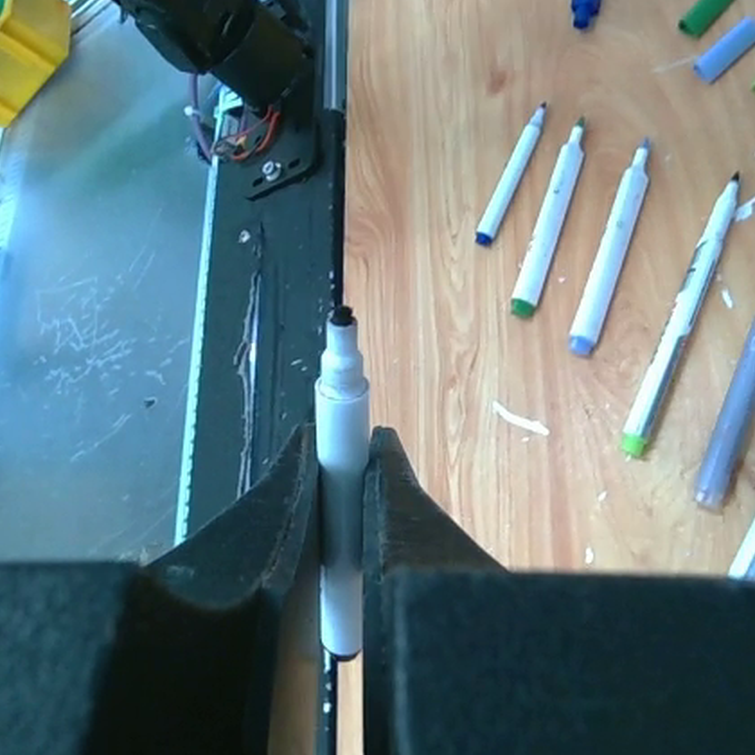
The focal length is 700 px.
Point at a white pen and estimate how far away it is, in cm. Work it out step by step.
Pixel: (633, 182)
Opposite edges: (577, 355), (648, 143)
Span in the image = sqrt((648 - 577)^2 + (355 - 143)^2) = 224 px
True span: about 11.1 cm
Distance from the camera = focal length * true span / span in the image = 700 * 11.1 / 224 = 34.7 cm
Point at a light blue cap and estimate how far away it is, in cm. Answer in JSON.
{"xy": [741, 35], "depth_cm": 32.6}
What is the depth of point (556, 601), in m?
0.03
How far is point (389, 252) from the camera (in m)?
0.43
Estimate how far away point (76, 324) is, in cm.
61.9
